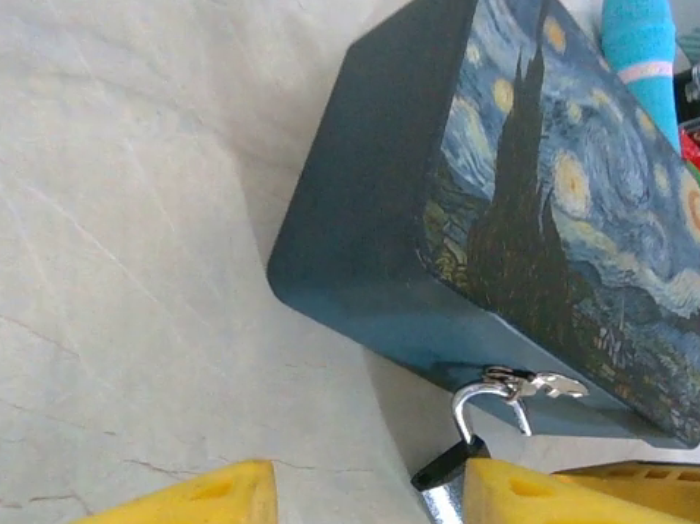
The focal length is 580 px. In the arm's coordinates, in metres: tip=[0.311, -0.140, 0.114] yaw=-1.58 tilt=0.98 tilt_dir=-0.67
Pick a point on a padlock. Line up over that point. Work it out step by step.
Padlock: pixel (445, 470)
Spot straight below the gripper: (138, 465)
Offset right in the picture ≈ 0.110 m
Offset up in the picture ≈ -0.007 m
Picture right, in the arm's axes = (cos(yaw), sin(yaw)) = (cos(-1.58), sin(-1.58)) = (-0.009, -1.000)
Picture up, in the arm's axes = (-sin(yaw), cos(yaw)) = (1.000, -0.009)
Move = offset right × picture right + offset up × picture up = 0.110 × (-0.009, -1.000) + (-0.007) × (1.000, -0.009) = (-0.008, -0.110) m
Goal = tip + move = (0.311, -0.140) + (-0.008, -0.110) = (0.303, -0.250) m
Distance to move = √((-0.008)² + (-0.110)²) = 0.110 m
Lined up to begin with (within 0.02 m)? 0.110 ≥ 0.02, so no
